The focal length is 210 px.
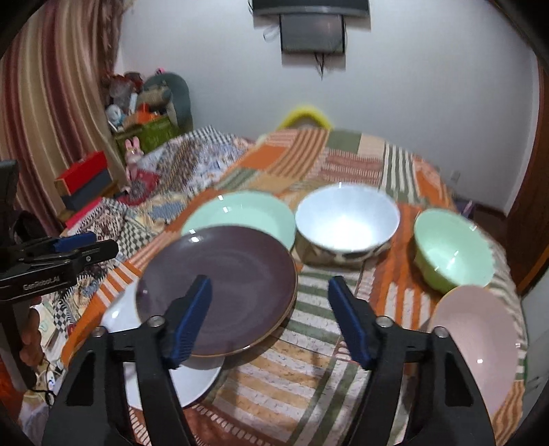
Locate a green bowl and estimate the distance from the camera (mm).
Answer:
(449, 250), 237 mm

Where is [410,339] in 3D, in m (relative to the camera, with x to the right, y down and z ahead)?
(0.056, 0.044, 0.061)

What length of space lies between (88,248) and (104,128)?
1.672 m

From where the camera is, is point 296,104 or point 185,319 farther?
point 296,104

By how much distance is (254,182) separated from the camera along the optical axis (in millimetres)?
548

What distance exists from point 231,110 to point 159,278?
150.8cm

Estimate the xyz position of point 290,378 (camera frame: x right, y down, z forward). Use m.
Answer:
(0.020, 0.143, 0.165)

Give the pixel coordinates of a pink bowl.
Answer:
(480, 340)

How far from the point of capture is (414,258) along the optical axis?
0.241 metres

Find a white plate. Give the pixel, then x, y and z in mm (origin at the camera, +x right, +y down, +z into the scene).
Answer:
[185, 381], at (-87, 160, 166)

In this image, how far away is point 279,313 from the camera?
193 millimetres

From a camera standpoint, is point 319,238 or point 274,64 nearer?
point 319,238

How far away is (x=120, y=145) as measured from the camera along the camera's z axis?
49.58 inches

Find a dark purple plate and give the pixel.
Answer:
(219, 278)

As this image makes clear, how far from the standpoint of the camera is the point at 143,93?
1.239 m

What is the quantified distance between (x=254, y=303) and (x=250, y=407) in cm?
11.2

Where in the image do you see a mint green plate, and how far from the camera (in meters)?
[240, 214], 0.370 meters

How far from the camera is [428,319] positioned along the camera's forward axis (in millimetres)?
176

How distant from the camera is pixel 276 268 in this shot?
0.243 metres

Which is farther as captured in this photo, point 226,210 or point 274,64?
point 274,64

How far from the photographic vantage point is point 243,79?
122.5 centimetres

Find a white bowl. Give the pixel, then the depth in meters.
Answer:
(346,220), 0.315 meters

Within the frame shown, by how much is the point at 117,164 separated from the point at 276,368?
1.761 meters
